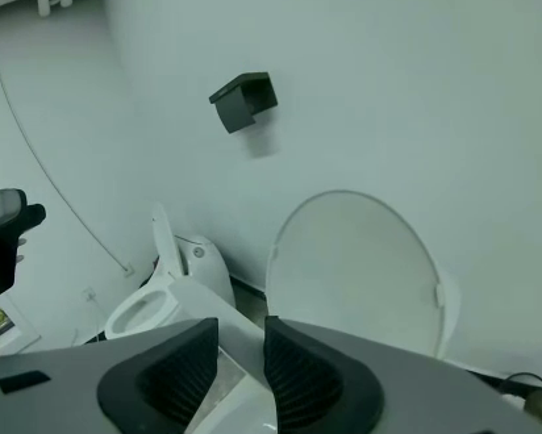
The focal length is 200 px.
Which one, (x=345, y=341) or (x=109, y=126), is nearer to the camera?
(x=345, y=341)

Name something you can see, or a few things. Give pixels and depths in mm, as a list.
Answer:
- seat [353, 268]: 295 mm

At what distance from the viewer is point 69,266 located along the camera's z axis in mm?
889

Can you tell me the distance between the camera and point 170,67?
2.325 feet

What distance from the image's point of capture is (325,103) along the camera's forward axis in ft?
1.500

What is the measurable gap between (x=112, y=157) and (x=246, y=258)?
3.716ft

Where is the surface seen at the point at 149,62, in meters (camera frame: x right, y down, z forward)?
(-0.613, -0.834, 0.775)

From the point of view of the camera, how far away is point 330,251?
316 millimetres

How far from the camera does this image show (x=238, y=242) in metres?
1.061

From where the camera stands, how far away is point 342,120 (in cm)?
45.5

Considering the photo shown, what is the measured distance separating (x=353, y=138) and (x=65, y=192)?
154.3 centimetres

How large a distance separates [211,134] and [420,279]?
822 mm

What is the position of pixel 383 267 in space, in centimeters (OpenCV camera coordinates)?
(15.7, 6.9, 25.8)

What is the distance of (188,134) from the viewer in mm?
869

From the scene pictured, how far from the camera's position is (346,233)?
0.945 feet

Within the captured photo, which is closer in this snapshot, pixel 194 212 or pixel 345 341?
pixel 345 341

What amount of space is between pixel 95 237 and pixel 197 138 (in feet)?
3.253

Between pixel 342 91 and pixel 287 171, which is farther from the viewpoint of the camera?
pixel 287 171
